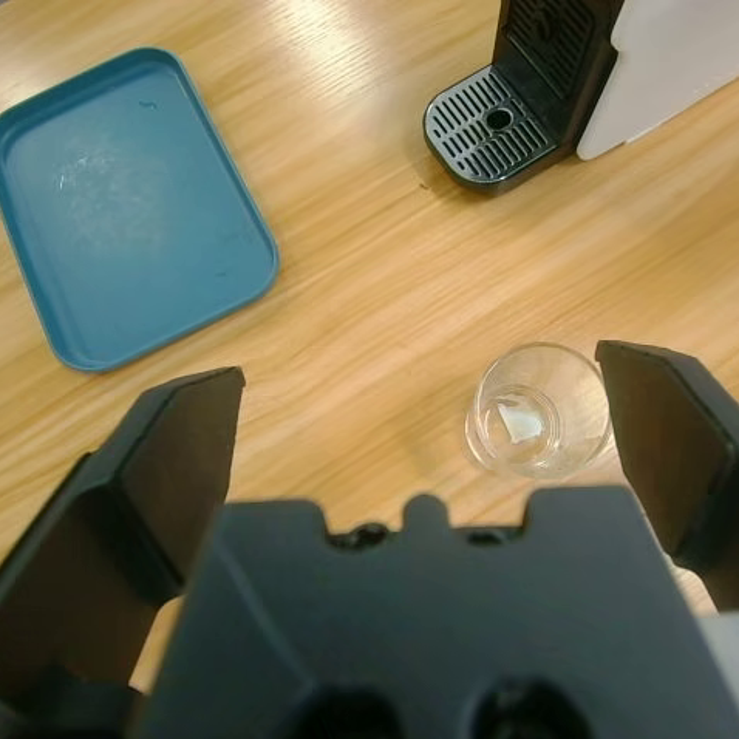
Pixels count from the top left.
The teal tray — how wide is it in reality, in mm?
Close to 173 mm.
